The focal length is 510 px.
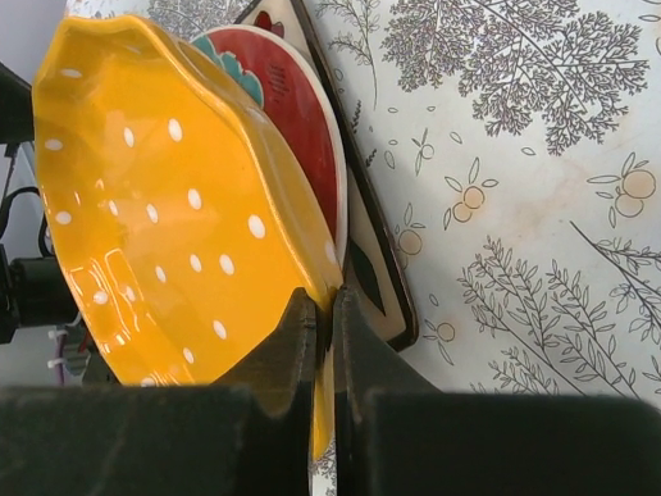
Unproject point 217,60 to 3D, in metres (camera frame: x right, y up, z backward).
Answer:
(-0.065, 0.107, -0.284)

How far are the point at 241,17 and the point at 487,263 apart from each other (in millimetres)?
201

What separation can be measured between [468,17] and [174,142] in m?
0.13

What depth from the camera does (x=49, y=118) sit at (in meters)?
0.22

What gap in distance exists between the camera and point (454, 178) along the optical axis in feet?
0.71

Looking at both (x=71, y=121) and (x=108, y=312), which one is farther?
(x=108, y=312)

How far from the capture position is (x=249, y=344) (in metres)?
0.19

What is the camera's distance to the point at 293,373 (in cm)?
8.4

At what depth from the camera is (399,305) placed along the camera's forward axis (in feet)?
0.69

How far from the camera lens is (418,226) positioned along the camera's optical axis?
0.748 feet

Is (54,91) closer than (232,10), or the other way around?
(54,91)

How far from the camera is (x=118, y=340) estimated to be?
26.5cm

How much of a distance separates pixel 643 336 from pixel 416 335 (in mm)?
81

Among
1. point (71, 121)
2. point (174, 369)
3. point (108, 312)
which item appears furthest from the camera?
point (108, 312)

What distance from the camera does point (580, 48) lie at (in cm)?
18.0

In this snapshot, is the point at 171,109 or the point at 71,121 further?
the point at 71,121

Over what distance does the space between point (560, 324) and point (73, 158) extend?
0.22m

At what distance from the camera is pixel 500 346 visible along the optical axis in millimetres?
201

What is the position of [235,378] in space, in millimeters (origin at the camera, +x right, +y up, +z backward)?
(-15, -21, -82)

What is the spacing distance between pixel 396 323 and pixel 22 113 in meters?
0.20

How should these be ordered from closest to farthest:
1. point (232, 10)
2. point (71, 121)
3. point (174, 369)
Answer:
1. point (71, 121)
2. point (174, 369)
3. point (232, 10)

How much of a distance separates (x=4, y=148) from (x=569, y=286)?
2.358ft

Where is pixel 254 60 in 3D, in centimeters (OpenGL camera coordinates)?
(-4.0, 9.8, -26.1)
